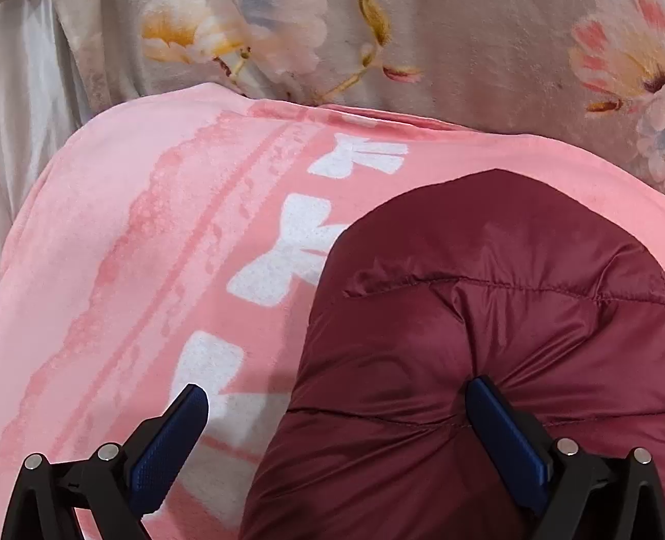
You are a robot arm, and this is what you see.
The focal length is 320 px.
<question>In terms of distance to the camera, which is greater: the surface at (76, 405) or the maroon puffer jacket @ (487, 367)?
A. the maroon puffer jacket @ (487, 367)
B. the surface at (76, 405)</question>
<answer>B</answer>
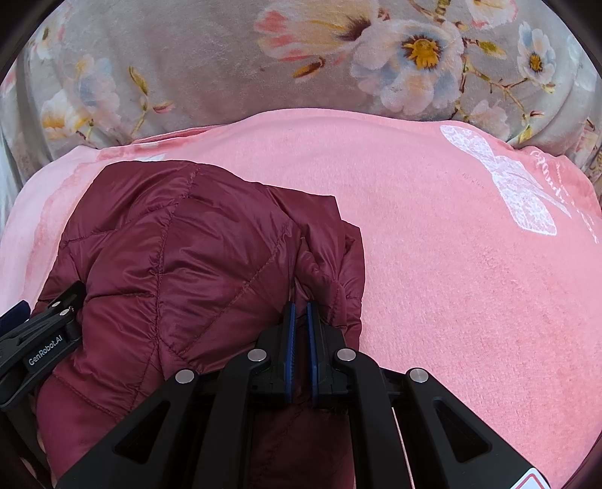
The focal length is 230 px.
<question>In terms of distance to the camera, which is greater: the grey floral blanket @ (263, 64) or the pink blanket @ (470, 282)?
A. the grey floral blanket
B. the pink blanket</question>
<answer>A</answer>
